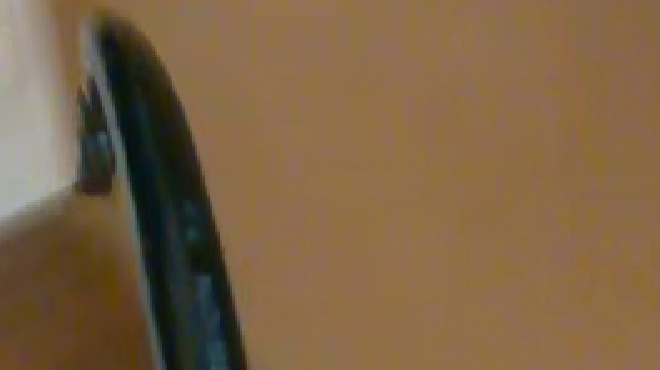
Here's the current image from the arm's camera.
point (478, 281)/point (611, 333) closer to camera: Point (611, 333)
point (63, 241) depth beyond point (546, 298): 34.6 centimeters
farther one between point (473, 278) and point (193, 88): Point (193, 88)
point (303, 123) depth estimate: 42.2 centimeters
true distance point (611, 333) to point (63, 241): 49.8 centimeters
3D distance between point (546, 298) and point (473, 278): 3.9 centimeters
direct distance point (193, 88)–point (303, 123): 10.7 centimeters
